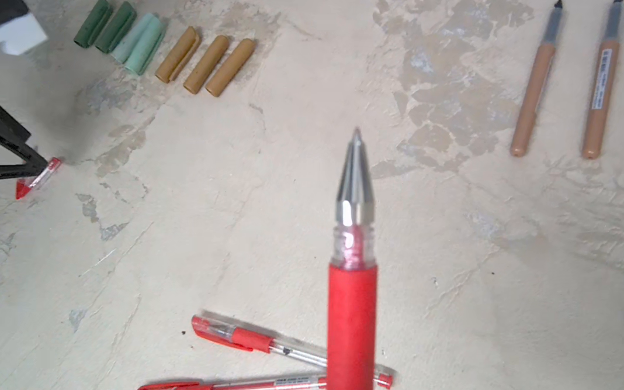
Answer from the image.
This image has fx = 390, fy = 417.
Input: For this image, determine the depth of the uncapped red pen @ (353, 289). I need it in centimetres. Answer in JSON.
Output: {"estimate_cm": 8.1}
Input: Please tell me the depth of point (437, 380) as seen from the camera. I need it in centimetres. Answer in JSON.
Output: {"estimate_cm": 23.0}
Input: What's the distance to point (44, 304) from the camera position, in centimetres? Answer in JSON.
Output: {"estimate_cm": 36.2}
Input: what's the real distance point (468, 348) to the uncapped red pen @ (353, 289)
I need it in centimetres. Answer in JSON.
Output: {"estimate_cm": 18.6}
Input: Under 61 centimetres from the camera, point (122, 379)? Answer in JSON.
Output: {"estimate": true}
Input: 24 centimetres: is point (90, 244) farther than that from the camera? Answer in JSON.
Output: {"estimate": true}
